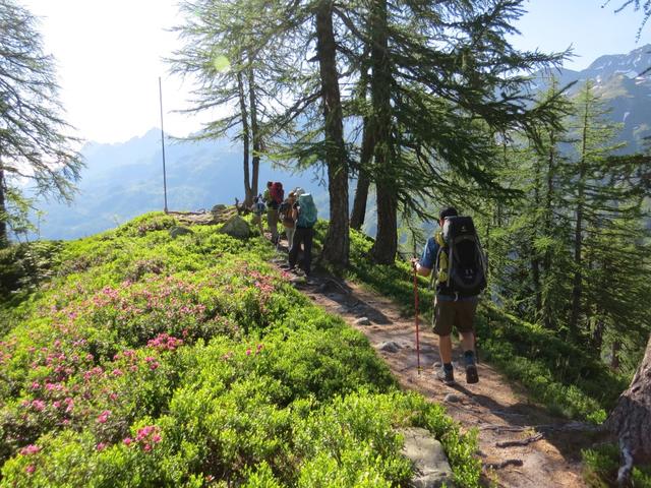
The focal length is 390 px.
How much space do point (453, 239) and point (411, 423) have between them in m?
2.50

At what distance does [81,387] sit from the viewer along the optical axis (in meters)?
5.09

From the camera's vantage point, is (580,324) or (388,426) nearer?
(388,426)

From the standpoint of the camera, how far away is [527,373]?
264 inches

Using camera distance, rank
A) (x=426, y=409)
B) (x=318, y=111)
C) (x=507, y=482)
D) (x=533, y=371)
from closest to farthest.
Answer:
(x=507, y=482)
(x=426, y=409)
(x=533, y=371)
(x=318, y=111)

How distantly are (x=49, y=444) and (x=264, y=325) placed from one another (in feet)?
13.7

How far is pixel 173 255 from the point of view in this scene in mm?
12828

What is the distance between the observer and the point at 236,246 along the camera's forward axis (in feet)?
48.7

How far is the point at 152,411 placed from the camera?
182 inches

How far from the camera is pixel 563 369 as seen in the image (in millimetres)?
7285

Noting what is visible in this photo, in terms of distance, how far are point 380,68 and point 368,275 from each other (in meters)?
5.93

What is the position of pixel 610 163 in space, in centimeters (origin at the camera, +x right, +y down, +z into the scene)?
(412, -117, 564)

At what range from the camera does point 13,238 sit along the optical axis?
856 inches

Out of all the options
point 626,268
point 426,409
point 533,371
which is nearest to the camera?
point 426,409

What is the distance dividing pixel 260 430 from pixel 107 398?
80.6 inches

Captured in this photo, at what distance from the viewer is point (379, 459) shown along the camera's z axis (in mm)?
3518

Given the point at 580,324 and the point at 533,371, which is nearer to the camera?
the point at 533,371

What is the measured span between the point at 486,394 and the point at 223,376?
392 cm

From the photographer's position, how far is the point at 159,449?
3.62 m

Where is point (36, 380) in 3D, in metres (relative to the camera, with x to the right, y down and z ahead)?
(-4.07, 1.92, 5.48)

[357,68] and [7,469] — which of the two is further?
[357,68]

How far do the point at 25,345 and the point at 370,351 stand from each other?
6145 millimetres

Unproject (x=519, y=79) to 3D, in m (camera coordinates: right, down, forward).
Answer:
(5.09, -4.31, 10.25)
